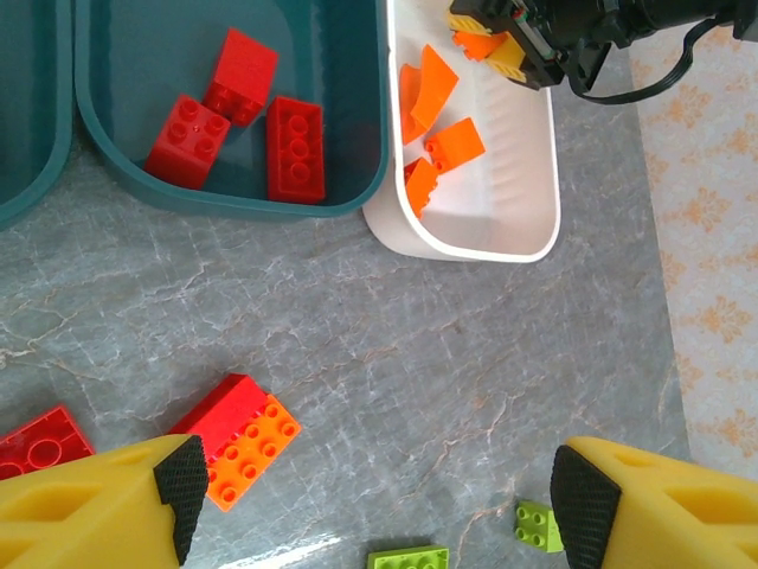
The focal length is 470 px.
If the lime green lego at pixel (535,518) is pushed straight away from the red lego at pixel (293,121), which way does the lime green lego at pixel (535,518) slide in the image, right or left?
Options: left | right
right
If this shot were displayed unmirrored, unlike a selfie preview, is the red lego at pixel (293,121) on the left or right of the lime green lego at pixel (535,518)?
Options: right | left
left
